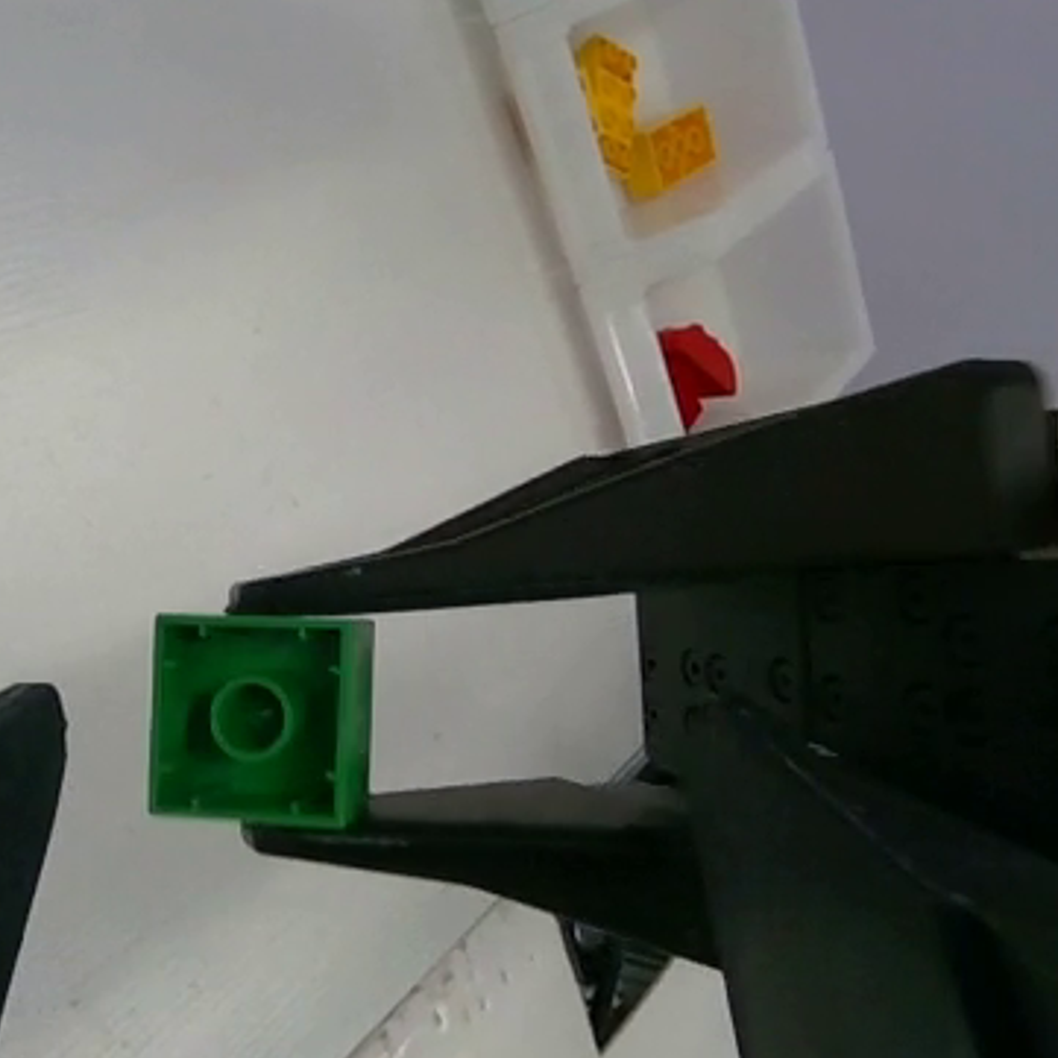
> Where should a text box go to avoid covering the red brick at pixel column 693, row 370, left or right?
left
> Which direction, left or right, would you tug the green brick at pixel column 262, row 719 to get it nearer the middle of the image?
right
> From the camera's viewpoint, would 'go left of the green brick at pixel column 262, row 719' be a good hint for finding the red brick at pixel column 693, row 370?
no
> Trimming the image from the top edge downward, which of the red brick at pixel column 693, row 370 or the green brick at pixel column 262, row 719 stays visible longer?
the green brick
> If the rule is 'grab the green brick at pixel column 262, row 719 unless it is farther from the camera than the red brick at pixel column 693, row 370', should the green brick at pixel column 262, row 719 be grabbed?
yes
